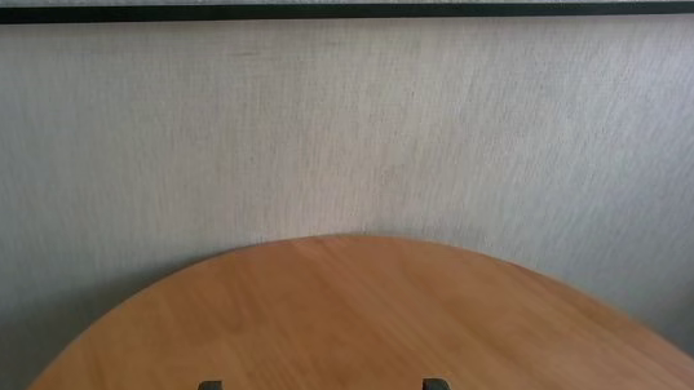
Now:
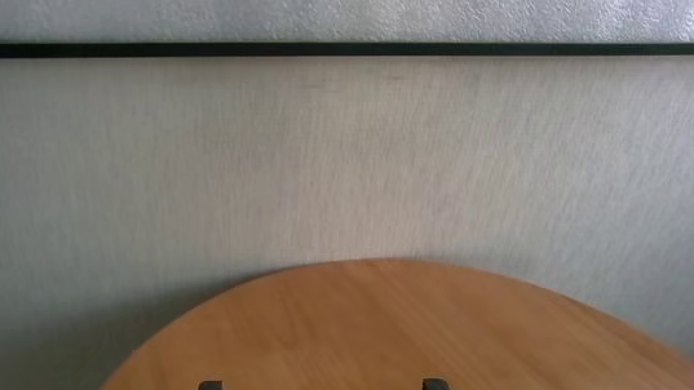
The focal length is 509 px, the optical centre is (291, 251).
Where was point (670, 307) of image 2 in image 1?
[616, 272]
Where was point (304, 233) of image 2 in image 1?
[248, 211]
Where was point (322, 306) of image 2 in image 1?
[269, 287]
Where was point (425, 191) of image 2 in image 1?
[371, 163]
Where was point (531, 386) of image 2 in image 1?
[482, 357]
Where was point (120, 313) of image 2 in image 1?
[57, 305]
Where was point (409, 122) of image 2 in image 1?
[349, 90]
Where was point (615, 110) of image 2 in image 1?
[557, 74]
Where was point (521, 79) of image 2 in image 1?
[462, 43]
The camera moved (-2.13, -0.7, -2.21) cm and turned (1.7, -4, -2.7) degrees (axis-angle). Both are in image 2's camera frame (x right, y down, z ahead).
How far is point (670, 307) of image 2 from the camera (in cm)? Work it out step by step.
Same point in image 1: (616, 272)
Lens distortion: small
With the camera's turn undone = (616, 272) rotated by (-1.7, 4, 2.7) degrees = (667, 306)
Disparity in x = 667 - 670 = -3 px, too small to triangulate
Depth by eye ≈ 75.9 cm
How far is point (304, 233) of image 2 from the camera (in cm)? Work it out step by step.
Same point in image 1: (248, 211)
Lens distortion: small
With the camera's turn undone = (248, 211) rotated by (-1.7, 4, 2.7) degrees = (285, 225)
Disparity in x = 285 - 304 = -19 px
Pixels from centre = 285 - 291 = -6 px
Depth = (focal length × move right - pixels from centre × move ahead) / disparity = (509 × (-2.13) - (-6) × (-2.21)) / (-19) = (-1084.17 - 13.26) / (-19) = -1097.43 / (-19) = 57.8 cm
